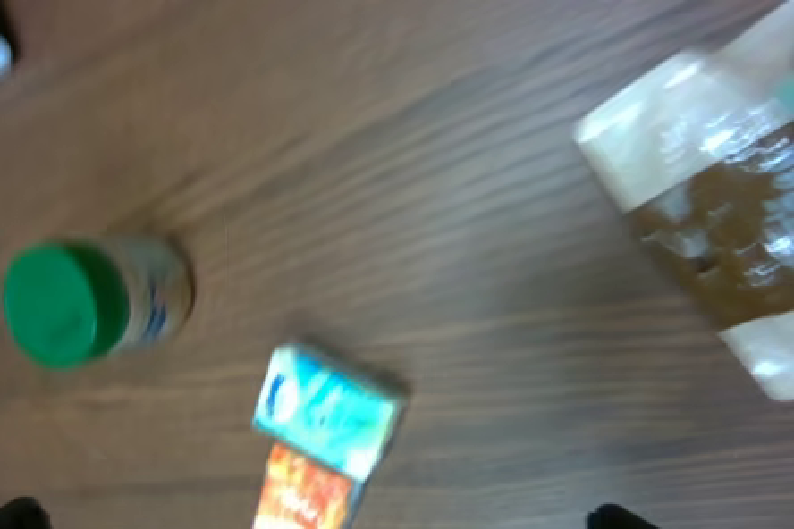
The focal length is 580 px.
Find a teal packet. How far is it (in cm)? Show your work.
Pixel: (329, 411)
Opposite edges: (264, 380), (389, 442)
Apparent size = sqrt((389 - 264)^2 + (442 - 380)^2) = 140 px
True size ≈ 7.5 cm
Depth = focal length * true size / apparent size = 580 * 7.5 / 140 = 31.1 cm
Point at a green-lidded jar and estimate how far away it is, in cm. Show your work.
Pixel: (95, 293)
Opposite edges: (4, 303), (190, 303)
Apparent size = 190 - 4 = 186 px
True size ≈ 9.8 cm
Depth = focal length * true size / apparent size = 580 * 9.8 / 186 = 30.6 cm
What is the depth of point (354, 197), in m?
0.31
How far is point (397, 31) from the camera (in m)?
0.29
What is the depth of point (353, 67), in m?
0.30
